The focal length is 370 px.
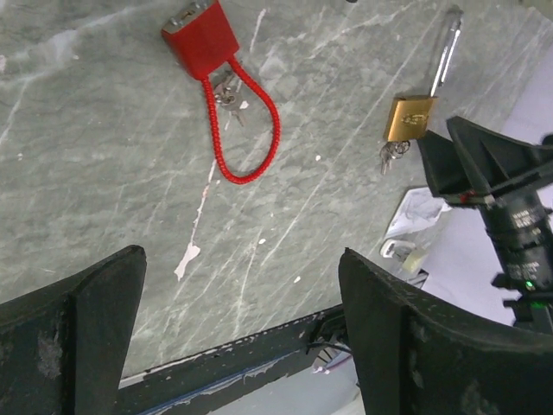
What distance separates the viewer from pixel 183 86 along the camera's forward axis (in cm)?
22.8

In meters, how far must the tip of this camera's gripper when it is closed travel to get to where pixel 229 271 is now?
0.209

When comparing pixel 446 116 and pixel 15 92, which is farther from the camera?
pixel 446 116

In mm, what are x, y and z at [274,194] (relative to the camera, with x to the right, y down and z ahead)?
(-2, -11, 339)

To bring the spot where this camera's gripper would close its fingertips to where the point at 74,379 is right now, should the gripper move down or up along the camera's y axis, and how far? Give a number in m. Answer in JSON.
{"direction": "down", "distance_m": 0.024}

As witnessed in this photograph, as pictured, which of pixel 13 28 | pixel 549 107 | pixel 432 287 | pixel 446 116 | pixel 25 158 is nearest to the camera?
pixel 13 28

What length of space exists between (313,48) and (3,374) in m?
0.278

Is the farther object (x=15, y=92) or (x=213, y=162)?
(x=213, y=162)

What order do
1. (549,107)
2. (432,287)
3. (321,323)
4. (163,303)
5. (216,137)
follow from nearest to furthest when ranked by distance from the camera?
1. (216,137)
2. (163,303)
3. (321,323)
4. (549,107)
5. (432,287)

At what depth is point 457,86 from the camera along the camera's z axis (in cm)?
47.9

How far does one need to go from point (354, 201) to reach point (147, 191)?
26.8 centimetres

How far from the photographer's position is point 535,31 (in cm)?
56.2

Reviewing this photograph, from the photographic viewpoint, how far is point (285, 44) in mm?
264

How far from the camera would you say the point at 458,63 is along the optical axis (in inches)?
17.72

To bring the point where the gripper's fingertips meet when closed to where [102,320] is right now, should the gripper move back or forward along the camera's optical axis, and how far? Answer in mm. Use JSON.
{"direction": "back", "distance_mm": 44}

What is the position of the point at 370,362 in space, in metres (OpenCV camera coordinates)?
(0.027, 0.045, 0.109)

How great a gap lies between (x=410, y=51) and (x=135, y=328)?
36.2 centimetres

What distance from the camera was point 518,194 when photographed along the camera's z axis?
371mm

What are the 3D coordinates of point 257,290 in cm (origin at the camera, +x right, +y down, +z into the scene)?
(-2.1, 9.0, 40.2)

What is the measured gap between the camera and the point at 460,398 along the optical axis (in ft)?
0.207

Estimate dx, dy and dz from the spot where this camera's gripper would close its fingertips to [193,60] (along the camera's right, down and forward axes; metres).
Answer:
(-0.032, -0.100, 0.056)

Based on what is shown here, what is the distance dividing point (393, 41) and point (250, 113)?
168 mm

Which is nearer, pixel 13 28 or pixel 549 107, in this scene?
pixel 13 28

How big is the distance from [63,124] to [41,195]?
4.3 cm

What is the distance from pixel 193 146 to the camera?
0.254 m

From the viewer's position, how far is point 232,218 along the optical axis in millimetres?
317

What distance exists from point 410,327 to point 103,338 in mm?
83
